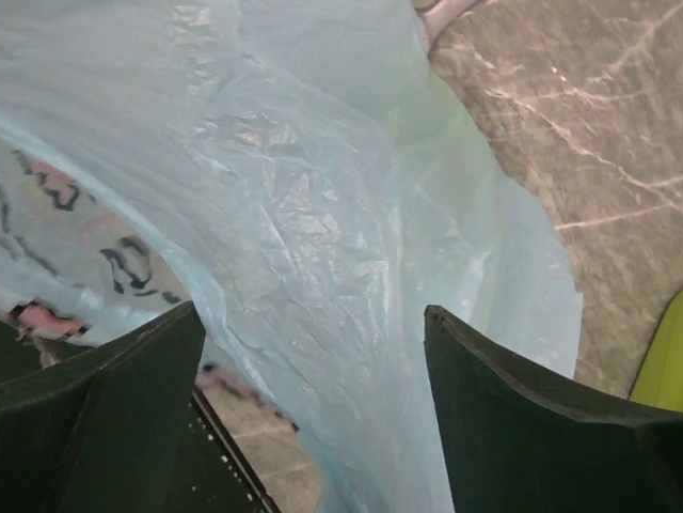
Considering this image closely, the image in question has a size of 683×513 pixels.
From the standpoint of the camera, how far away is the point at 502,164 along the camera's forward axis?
36.8 cm

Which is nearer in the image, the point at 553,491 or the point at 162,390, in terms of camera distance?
the point at 553,491

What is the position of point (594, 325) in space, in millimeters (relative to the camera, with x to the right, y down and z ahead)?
(217, 59, 401)

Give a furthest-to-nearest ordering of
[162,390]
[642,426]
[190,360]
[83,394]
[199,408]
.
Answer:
[199,408]
[190,360]
[162,390]
[83,394]
[642,426]

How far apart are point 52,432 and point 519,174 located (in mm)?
367

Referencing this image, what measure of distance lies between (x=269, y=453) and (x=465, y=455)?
29.0 cm

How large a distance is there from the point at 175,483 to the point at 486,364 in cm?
33.1

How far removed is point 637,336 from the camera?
0.412m

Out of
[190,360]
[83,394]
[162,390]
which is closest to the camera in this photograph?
[83,394]

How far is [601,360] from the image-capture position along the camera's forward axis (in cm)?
40.7

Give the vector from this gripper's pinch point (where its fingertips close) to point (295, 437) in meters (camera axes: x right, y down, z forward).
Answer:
(-0.027, 0.124, 0.212)

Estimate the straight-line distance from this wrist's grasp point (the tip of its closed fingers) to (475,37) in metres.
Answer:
0.295

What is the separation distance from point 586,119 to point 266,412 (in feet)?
1.132

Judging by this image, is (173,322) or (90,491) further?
(173,322)

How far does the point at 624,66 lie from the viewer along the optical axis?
14.90 inches

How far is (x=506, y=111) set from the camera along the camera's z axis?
363 millimetres

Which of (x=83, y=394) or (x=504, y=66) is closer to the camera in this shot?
(x=83, y=394)

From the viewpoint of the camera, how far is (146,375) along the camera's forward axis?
4.10 inches

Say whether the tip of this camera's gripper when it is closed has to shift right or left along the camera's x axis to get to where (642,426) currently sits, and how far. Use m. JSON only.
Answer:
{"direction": "right", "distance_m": 0.040}

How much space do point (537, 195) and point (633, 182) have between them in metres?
0.090

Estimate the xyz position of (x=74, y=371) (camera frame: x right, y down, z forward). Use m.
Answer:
(-0.052, 0.022, 0.087)

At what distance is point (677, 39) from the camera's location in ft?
1.262

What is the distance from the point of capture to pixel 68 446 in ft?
0.241

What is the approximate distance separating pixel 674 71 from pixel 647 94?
0.032m

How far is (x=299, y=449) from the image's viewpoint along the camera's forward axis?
1.192ft

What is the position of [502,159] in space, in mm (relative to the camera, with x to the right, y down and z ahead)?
(126, -76, 367)

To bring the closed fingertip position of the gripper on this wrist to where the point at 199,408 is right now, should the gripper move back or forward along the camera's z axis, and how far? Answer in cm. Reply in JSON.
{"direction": "forward", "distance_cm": 19.5}
